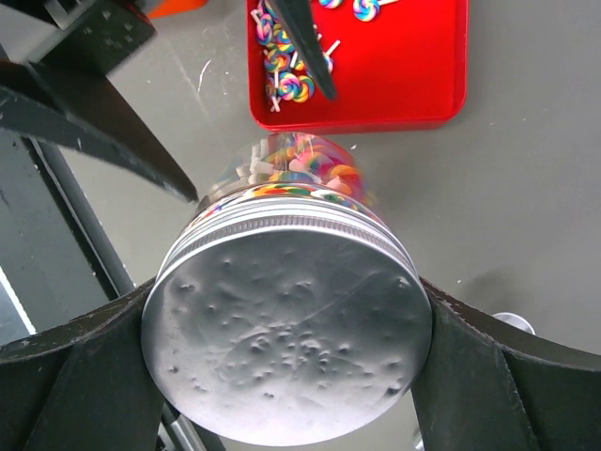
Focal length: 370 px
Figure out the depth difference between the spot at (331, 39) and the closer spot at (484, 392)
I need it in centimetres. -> It's 27.9 cm farther away.
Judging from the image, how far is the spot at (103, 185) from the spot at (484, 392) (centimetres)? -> ~45.6 cm
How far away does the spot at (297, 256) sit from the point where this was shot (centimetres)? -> Around 9.1 cm.
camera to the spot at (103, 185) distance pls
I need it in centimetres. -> Estimated at 43.4 cm.
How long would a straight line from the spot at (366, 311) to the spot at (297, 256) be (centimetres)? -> That's roughly 2.6 cm.
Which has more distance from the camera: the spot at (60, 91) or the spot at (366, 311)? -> The spot at (60, 91) sits farther back.
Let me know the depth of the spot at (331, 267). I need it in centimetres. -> Maybe 9.3 cm.
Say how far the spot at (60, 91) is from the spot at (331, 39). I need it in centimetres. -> Somewhere around 28.0 cm.
